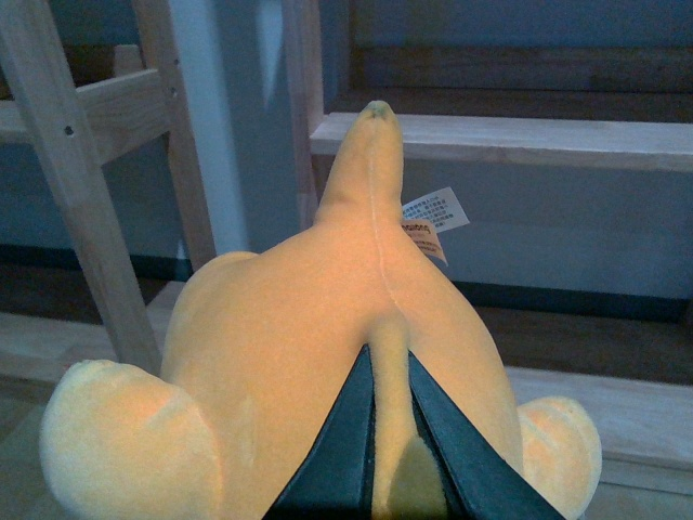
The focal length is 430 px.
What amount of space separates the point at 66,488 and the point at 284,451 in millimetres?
56

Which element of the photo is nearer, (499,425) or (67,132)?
(499,425)

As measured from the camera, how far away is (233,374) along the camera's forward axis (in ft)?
0.397

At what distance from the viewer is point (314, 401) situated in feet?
0.354

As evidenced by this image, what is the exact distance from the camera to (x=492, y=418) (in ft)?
0.395

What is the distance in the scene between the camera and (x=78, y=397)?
0.393 ft

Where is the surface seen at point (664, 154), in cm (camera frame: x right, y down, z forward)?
(30.9, -10.7, 41.5)

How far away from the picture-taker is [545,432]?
153mm

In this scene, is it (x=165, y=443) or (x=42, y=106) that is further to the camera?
(x=42, y=106)

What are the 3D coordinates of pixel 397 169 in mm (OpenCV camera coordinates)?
(20, -38, 172)

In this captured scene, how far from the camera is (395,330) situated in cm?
9.6

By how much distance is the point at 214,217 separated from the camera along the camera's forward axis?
0.772 meters

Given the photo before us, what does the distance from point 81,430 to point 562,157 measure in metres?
0.451

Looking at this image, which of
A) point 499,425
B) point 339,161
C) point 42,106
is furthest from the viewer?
point 42,106

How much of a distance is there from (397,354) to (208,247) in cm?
70.8

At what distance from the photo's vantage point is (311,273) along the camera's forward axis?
0.139m

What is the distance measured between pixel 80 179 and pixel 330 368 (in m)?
0.441

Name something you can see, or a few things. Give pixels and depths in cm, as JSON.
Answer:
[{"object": "plush", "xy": [315, 337], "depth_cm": 11.8}]
